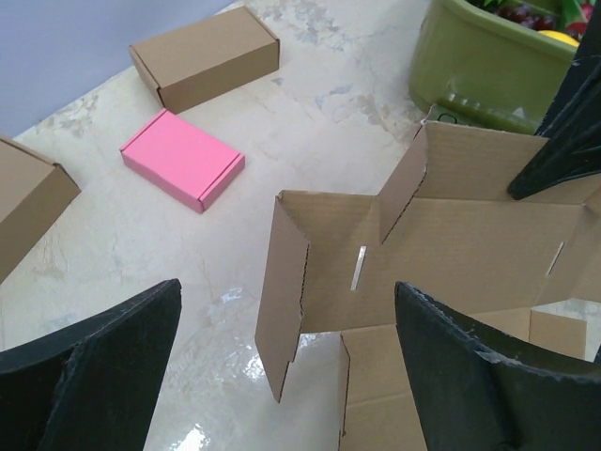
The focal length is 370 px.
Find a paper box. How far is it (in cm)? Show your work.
Position in the image: (189, 163)
Opposite edges: (139, 132), (225, 187)
Size in the image = √((225 − 139)² + (187 − 132)²) = 102 px
Physical size ≈ 13.0 cm
Distance from the camera = focal length × physical size / size in the image = 370 × 13.0 / 102 = 47.2 cm
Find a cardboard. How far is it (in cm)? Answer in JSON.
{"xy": [38, 190], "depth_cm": 38.4}
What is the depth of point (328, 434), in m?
0.343
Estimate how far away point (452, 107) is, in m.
0.485
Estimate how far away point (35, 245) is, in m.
0.404
